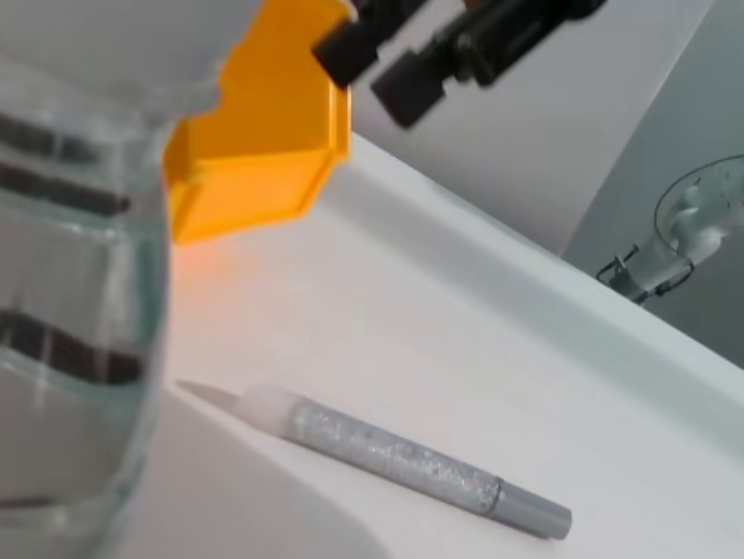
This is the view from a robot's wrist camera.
<question>What does the grey stick measure lengthwise?
a. 0.142 m
b. 0.464 m
c. 0.256 m
d. 0.840 m</question>
<answer>a</answer>
<question>What depth would a depth sensor at the camera report for the grey stick?
a. 0.393 m
b. 0.697 m</question>
<answer>a</answer>
<question>How far should the jaws open to grab the grey stick?</question>
<answer>0.017 m</answer>
<question>What's the distance between the grey stick at (392,456) and the bottle at (26,250)?
a. 0.315 m
b. 0.501 m</question>
<answer>a</answer>
